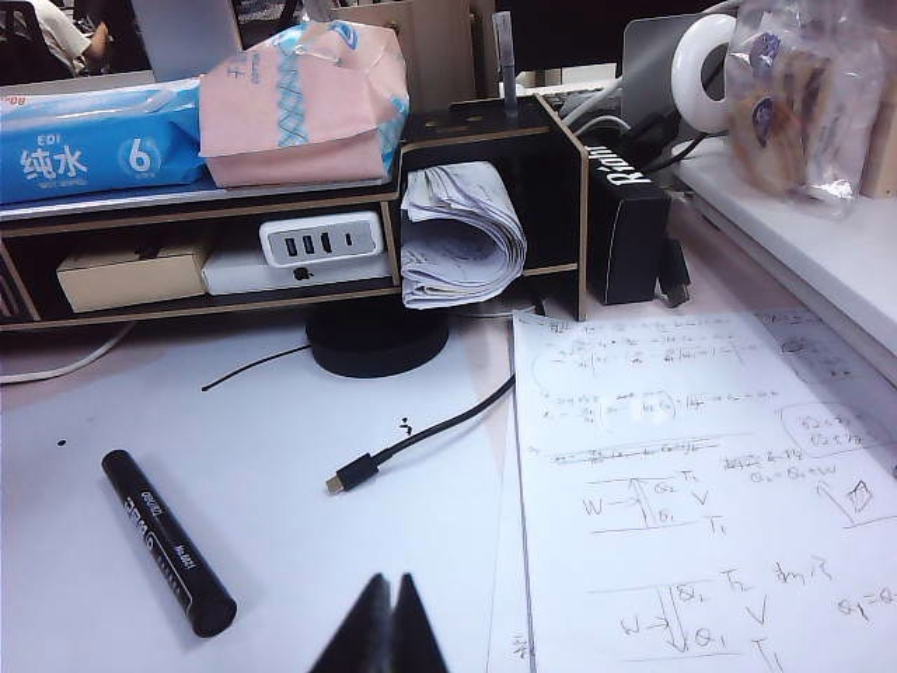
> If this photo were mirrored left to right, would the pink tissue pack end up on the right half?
yes
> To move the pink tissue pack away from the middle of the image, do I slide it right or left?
left
